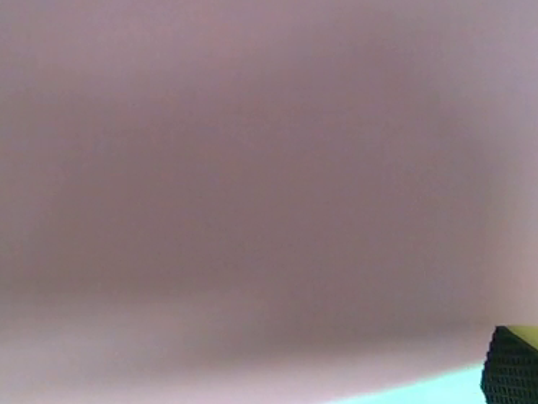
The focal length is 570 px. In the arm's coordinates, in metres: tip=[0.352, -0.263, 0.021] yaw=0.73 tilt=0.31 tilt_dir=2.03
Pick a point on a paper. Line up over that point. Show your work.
Paper: pixel (219, 81)
Spot straight below the gripper: (210, 327)
Error right in the picture ≈ 0.001 m
Error up in the picture ≈ 0.045 m
Picture right, in the arm's axes = (cos(yaw), sin(yaw)) = (cos(0.73), sin(0.73)) = (0.745, 0.667)
Picture up, in the arm's axes = (-sin(yaw), cos(yaw)) = (-0.667, 0.745)
Move = error right × picture right + error up × picture up = 0.001 × (0.745, 0.667) + 0.045 × (-0.667, 0.745) = (-0.029, 0.034) m
Target = tip + move = (0.352, -0.263) + (-0.029, 0.034) = (0.323, -0.229) m
Length of the move = √((-0.029)² + 0.034²) = 0.045 m
Lined up before the move (within 0.02 m)? 0.045 ≥ 0.02, so no
